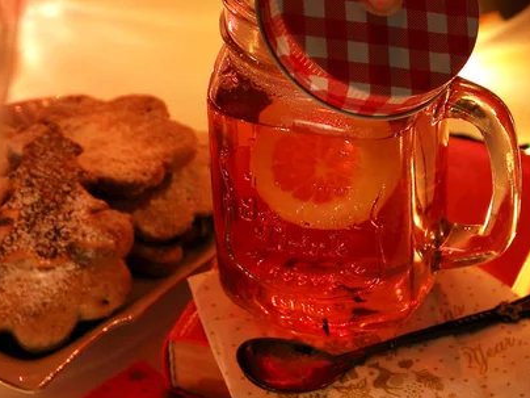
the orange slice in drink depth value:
500 millimeters
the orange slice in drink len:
51 millimeters
